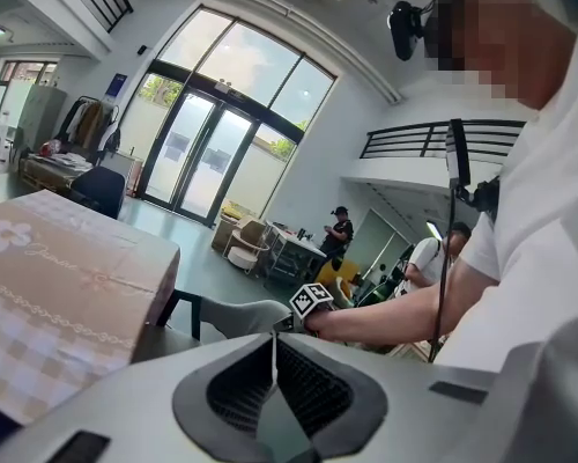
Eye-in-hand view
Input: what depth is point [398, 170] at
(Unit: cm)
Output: 266.6 cm
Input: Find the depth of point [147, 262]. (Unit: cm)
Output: 44.7 cm
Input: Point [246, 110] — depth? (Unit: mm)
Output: 3191 mm
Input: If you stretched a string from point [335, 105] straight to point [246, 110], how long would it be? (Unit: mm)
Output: 1982 mm
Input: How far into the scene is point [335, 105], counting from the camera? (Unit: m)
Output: 3.566 m
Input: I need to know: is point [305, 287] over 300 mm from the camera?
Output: yes
